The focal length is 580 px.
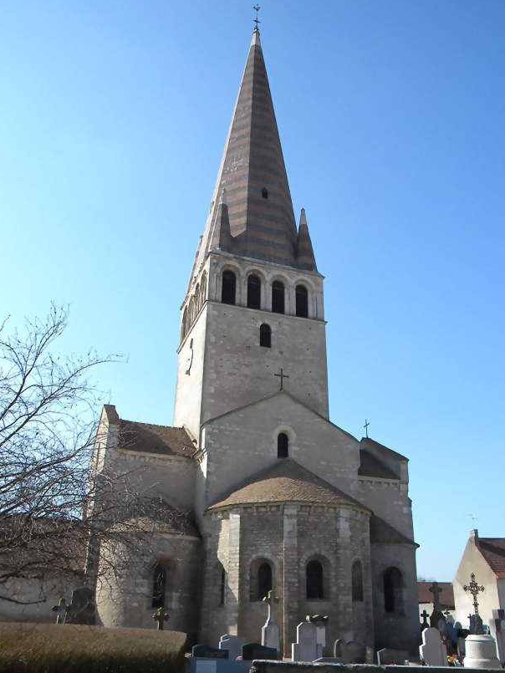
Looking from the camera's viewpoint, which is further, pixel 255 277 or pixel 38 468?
pixel 255 277

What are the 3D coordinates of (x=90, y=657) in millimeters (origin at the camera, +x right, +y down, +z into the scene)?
(-1815, 3602, 6557)

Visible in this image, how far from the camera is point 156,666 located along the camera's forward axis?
23.4 feet

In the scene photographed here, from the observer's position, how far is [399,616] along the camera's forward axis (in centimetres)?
1858

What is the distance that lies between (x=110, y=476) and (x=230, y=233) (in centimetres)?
1820

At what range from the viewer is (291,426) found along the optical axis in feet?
67.6

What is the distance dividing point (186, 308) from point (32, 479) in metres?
20.5

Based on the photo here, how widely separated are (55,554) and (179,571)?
11.5m

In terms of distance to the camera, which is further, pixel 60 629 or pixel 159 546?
pixel 159 546

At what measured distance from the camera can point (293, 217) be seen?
28.1 metres

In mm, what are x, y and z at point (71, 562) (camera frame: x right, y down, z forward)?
(-2368, 2953, 7636)

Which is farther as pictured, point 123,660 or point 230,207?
point 230,207

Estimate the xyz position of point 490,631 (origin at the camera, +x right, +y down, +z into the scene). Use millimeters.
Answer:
(6221, 7714, 15224)

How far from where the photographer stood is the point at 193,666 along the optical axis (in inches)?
417

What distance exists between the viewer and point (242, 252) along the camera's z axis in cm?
2505

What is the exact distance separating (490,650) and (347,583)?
6.15 m

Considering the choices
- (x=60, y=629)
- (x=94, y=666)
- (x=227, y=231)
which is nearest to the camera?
(x=94, y=666)

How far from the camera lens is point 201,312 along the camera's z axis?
2397cm

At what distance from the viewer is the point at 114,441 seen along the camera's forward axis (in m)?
19.1

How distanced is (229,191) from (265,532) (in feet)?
54.0

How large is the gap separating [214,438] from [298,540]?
4800 millimetres

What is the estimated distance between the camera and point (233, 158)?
28.2 meters

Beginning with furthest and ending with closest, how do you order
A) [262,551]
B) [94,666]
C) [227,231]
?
1. [227,231]
2. [262,551]
3. [94,666]
